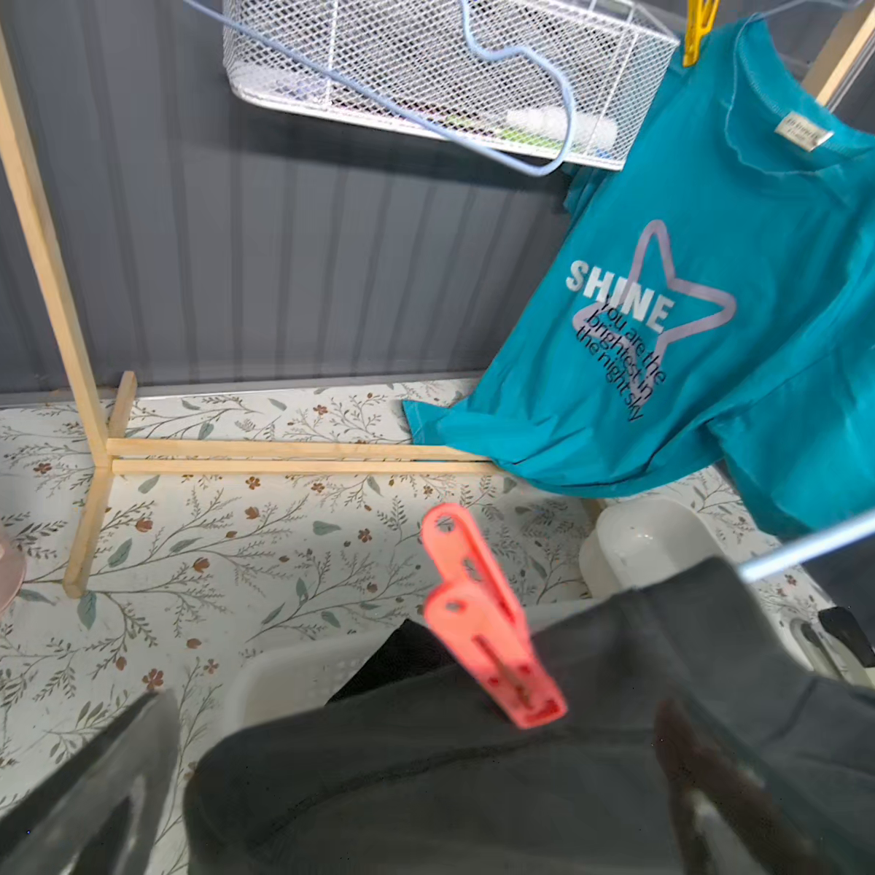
Input: Looking at this frame, how far are the fingertips from the white basket near (393, 44), in inches? Reply in plain English.
Output: Straight-line range from the fingertips to the white basket near (393, 44): 16.8 inches.
